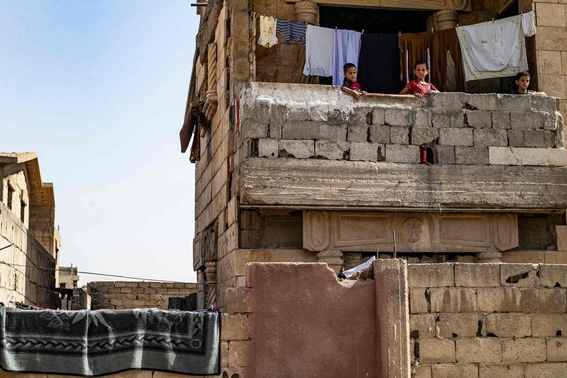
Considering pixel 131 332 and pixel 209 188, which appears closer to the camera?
pixel 131 332

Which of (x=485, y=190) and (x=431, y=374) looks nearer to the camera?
(x=431, y=374)

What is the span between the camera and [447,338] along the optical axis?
9.48 meters

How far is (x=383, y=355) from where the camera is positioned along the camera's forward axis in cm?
905

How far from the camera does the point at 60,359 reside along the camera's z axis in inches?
339

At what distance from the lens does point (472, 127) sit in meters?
13.9

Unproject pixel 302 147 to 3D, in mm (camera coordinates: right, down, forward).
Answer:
(308, -649, 13281)

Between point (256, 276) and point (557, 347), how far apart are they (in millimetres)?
3624

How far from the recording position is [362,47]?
15.2 meters

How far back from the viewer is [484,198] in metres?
13.6

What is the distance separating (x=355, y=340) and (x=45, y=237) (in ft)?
58.4

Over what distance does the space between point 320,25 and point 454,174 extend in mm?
5212

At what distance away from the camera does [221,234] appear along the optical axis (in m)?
15.2

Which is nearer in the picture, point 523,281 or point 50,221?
point 523,281

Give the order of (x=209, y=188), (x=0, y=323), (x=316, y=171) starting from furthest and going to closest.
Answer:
1. (x=209, y=188)
2. (x=316, y=171)
3. (x=0, y=323)

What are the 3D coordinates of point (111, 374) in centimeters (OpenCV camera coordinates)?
(-176, 190, 864)

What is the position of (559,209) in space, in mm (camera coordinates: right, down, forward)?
(4562, 340, 13906)

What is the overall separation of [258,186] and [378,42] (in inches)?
157

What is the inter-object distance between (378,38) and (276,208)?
402 cm

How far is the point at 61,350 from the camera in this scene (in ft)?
28.3

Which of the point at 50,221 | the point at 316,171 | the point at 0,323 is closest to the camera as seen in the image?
the point at 0,323

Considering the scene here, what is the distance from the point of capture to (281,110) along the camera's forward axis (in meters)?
13.4

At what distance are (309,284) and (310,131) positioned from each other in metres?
4.70
